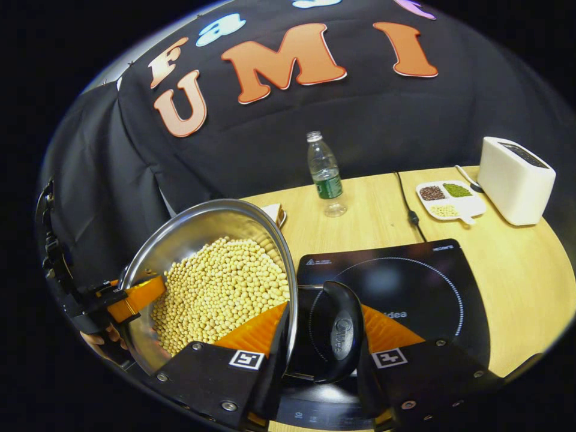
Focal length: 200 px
which nearer the black induction cooktop seen at (410,288) or the spot at (225,343): spot at (225,343)
the spot at (400,111) camera distance (m): 0.44
range to the spot at (389,312) (m): 0.18
farther from lens, the spot at (365,165) or the spot at (356,281): spot at (365,165)
greater camera distance (the spot at (279,339), the spot at (171,167)): spot at (171,167)
